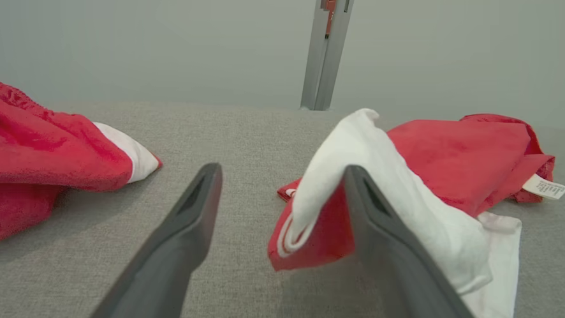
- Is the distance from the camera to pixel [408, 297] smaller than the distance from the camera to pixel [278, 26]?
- yes
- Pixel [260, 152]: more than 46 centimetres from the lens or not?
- no
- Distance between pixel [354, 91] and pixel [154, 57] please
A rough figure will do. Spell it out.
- forty-seven centimetres
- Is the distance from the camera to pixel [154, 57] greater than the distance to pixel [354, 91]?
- no
